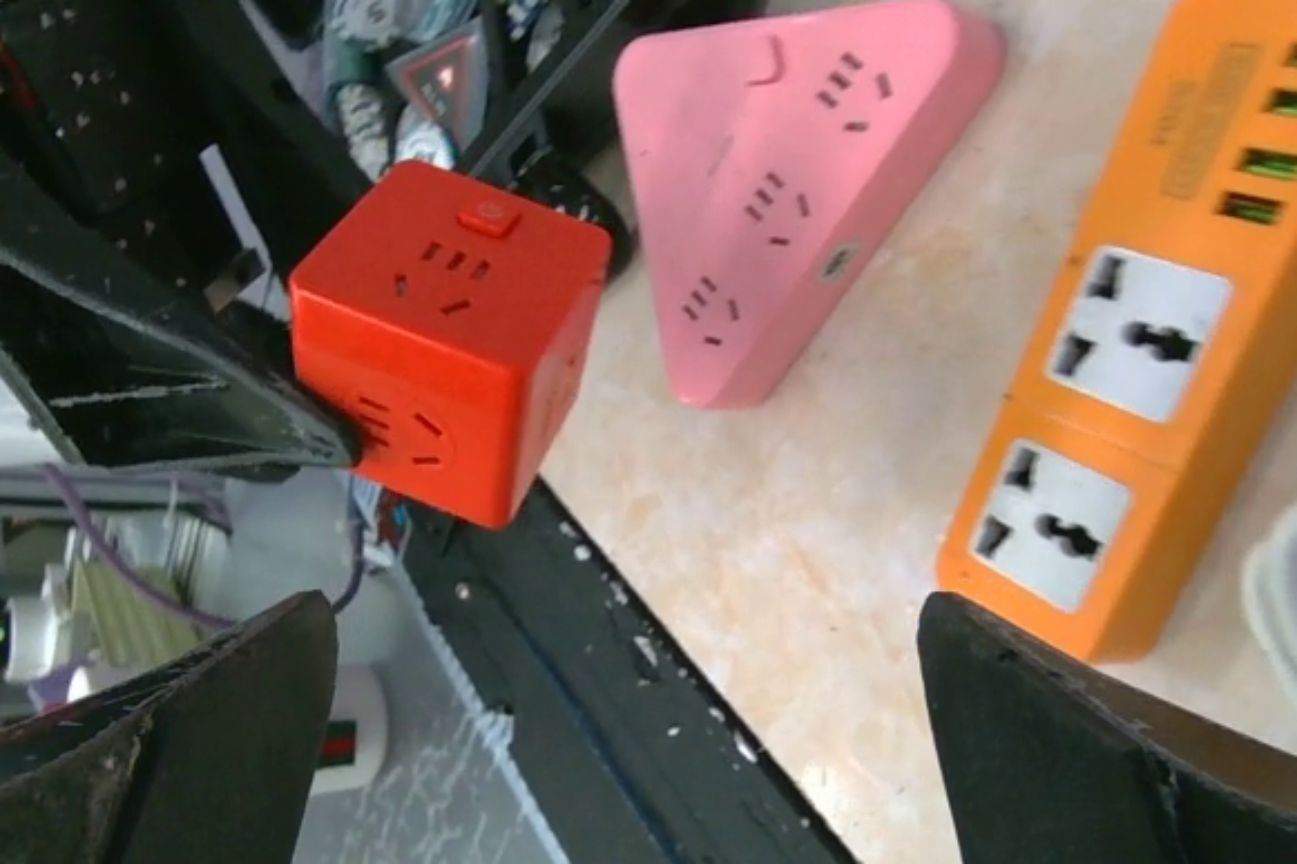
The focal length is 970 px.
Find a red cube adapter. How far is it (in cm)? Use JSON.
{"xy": [447, 286], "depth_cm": 21.8}
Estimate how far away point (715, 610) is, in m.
0.373
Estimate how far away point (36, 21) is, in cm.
22.8
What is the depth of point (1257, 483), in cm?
22.8
